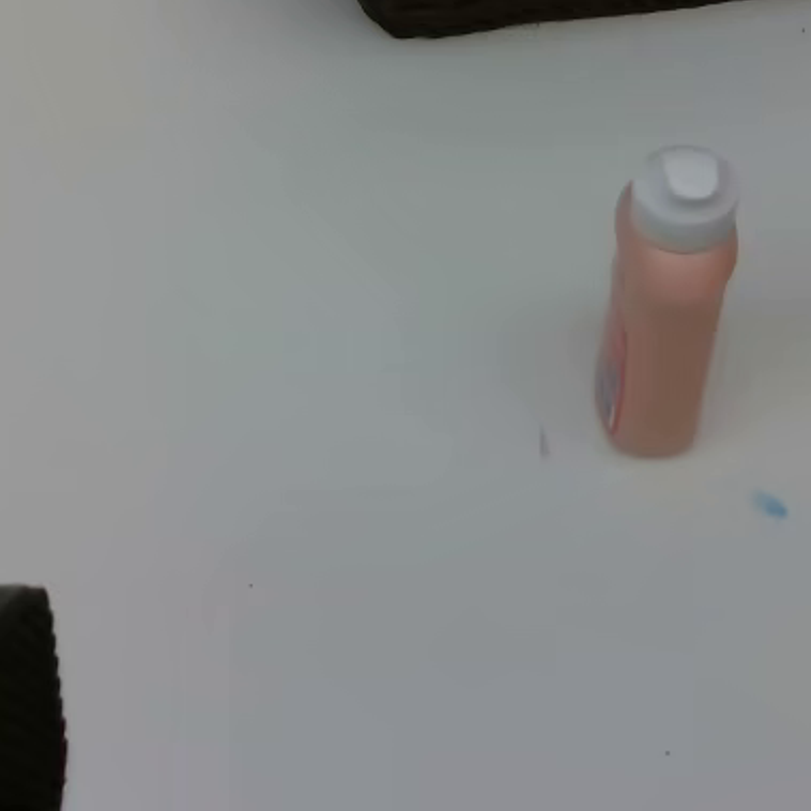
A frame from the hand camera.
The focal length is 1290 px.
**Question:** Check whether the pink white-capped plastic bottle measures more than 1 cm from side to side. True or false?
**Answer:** True.

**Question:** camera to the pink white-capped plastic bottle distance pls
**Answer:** 35.8 cm.

